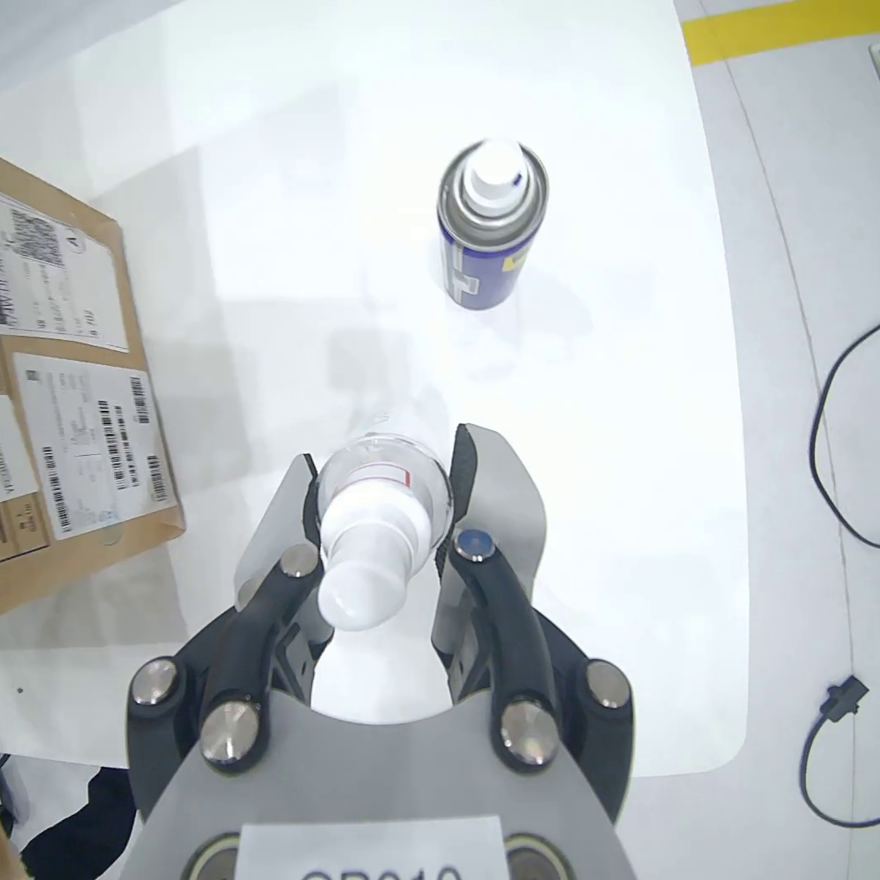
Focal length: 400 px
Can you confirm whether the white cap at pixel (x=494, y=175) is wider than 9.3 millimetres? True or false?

true

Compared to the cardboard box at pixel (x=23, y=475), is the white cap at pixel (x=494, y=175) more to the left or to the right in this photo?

right

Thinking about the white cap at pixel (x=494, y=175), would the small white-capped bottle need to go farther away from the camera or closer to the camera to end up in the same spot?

farther

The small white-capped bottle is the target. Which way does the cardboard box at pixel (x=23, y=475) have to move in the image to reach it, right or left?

right

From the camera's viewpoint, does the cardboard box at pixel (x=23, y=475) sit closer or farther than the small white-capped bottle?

farther

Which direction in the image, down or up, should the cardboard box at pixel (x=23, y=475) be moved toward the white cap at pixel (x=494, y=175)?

up

